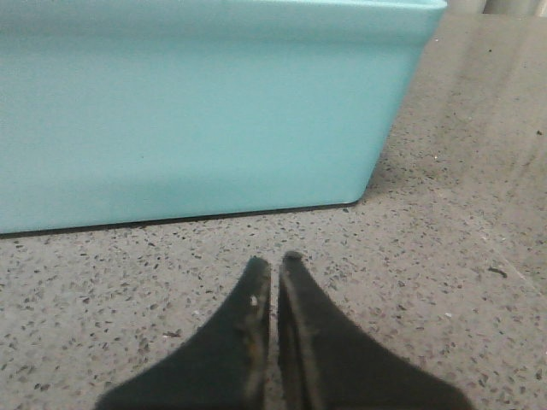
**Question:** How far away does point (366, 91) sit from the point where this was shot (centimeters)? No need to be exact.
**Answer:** 18 centimeters.

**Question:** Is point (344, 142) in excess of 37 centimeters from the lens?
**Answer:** No.

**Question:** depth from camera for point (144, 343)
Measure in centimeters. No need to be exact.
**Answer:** 15 centimeters.

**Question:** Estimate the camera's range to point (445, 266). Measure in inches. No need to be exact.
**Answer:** 8 inches.

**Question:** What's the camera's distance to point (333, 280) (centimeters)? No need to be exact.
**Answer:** 18 centimeters.

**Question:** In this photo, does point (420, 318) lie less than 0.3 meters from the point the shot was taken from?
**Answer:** Yes.

